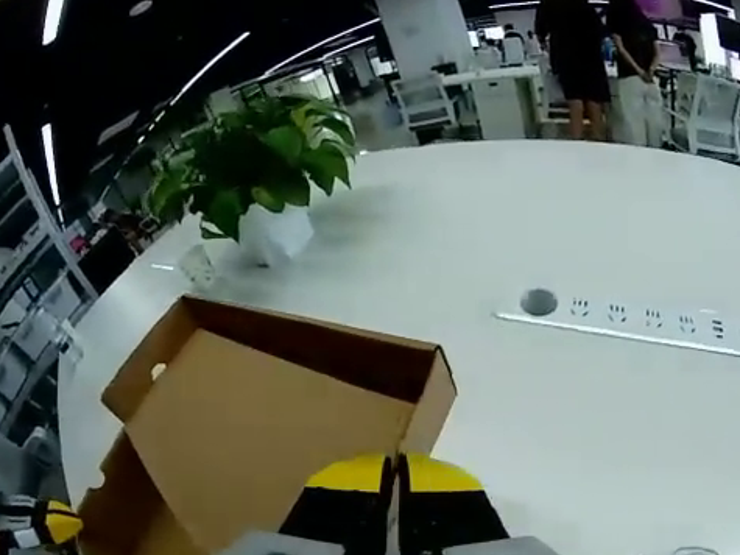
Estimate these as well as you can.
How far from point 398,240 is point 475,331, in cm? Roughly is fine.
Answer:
roughly 23 centimetres
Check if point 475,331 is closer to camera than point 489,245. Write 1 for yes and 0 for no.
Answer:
1
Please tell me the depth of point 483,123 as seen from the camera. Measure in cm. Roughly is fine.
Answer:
roughly 260 centimetres
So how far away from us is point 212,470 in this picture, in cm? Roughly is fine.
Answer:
roughly 17 centimetres
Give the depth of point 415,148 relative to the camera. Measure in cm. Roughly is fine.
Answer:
roughly 93 centimetres
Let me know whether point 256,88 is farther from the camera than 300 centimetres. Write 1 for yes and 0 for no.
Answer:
1
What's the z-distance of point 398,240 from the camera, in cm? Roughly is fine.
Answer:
roughly 52 centimetres
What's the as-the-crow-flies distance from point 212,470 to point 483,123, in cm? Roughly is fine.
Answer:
roughly 307 centimetres
